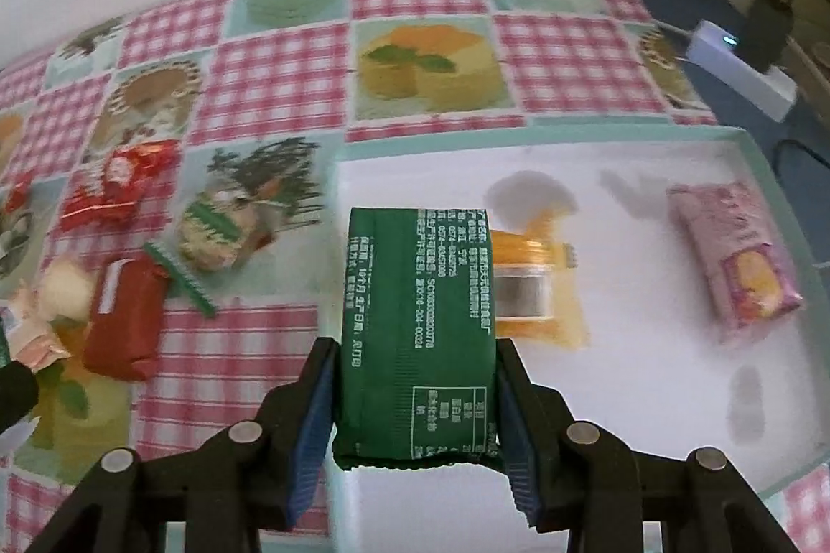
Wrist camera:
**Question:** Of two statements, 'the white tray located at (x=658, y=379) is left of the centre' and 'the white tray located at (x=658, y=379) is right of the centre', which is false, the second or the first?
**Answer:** the first

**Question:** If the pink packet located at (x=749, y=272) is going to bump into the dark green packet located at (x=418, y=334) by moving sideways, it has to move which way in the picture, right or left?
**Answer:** left

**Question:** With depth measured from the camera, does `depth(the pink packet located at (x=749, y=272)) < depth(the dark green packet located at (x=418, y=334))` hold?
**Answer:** no

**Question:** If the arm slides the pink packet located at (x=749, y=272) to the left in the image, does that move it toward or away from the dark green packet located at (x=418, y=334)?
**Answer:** toward

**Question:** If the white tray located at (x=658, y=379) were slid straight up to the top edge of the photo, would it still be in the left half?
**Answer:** no

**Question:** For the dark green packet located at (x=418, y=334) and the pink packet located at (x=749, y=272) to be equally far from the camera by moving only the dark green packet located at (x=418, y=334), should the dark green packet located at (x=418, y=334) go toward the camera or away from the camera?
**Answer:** away from the camera

